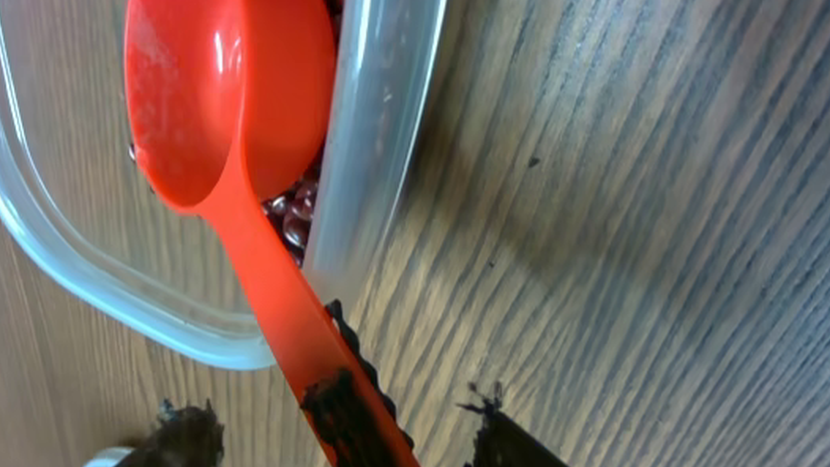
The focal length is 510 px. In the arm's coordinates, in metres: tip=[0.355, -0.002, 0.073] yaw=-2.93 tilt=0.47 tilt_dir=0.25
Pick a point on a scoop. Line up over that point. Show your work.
Scoop: pixel (220, 92)
Where the gripper would land: (478, 254)
Error right in the picture ≈ -0.066 m
Error up in the picture ≈ 0.051 m
Picture right, in the arm's axes = (cos(yaw), sin(yaw)) = (cos(-2.93), sin(-2.93)) = (-0.978, -0.210)
Picture up, in the arm's axes = (-sin(yaw), cos(yaw)) = (0.210, -0.978)
Move = error right × picture right + error up × picture up = -0.066 × (-0.978, -0.210) + 0.051 × (0.210, -0.978) = (0.075, -0.036) m
Goal = tip + move = (0.355, -0.002) + (0.075, -0.036) = (0.430, -0.038) m
Length of the move = √(0.075² + (-0.036)²) = 0.083 m
Already lined up (within 0.02 m)? 0.083 ≥ 0.02, so no
